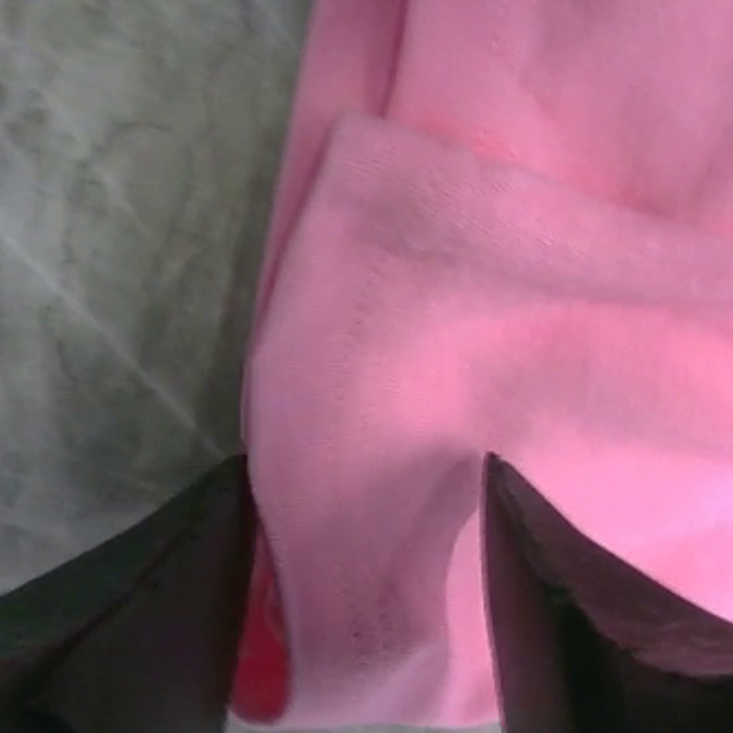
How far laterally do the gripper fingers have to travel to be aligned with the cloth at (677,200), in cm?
right by 5.2 cm

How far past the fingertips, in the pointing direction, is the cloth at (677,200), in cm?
3.3 cm

